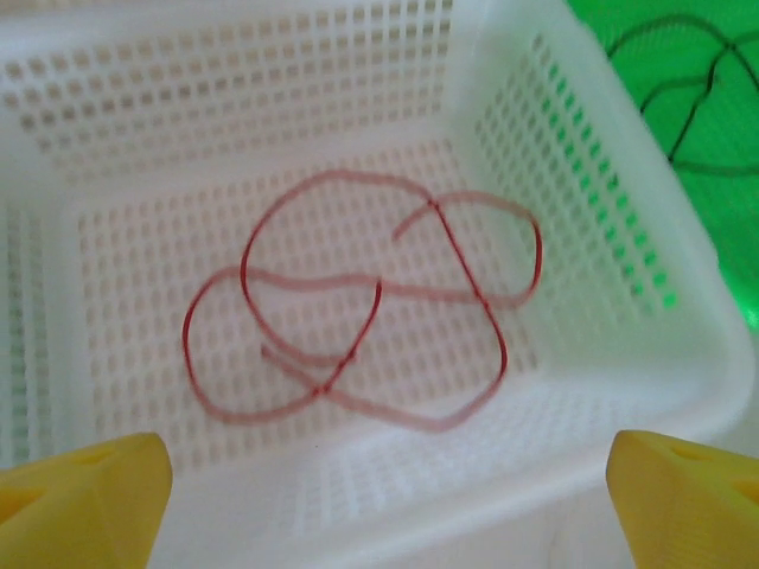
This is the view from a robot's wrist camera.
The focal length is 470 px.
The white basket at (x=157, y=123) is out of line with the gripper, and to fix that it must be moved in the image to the right.
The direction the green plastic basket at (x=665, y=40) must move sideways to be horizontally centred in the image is left.
